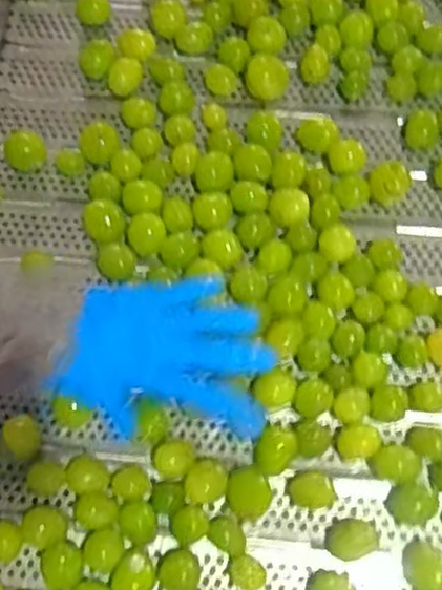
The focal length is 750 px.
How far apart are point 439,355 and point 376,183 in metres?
0.149

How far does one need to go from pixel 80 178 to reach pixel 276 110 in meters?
0.183

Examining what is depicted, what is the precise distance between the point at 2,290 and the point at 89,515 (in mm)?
180

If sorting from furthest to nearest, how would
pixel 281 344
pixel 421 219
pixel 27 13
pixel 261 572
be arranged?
pixel 27 13, pixel 421 219, pixel 281 344, pixel 261 572

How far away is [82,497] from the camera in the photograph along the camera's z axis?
53.3cm

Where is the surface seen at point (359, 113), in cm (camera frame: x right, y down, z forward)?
(12.1, -15.8, 66.2)

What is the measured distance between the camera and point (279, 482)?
0.546 meters

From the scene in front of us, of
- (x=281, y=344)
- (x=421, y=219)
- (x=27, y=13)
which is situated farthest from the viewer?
(x=27, y=13)

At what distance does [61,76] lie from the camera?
68.2 centimetres

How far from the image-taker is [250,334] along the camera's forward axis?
55.7 cm

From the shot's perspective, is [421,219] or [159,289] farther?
[421,219]

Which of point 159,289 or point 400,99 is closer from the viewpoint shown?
point 159,289

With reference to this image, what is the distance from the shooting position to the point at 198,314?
1.795ft

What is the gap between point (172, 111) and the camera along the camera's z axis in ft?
2.133

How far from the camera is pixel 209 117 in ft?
2.114

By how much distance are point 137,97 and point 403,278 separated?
28.0 cm

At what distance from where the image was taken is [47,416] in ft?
1.849

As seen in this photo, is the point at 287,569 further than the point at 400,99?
No

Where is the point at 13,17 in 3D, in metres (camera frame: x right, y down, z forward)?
(-0.195, -0.260, 0.704)

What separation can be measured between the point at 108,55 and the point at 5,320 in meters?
0.312

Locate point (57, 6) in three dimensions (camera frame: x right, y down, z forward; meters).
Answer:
(-0.155, -0.273, 0.712)

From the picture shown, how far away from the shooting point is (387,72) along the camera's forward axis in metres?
0.684

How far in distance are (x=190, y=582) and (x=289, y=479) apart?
101 millimetres
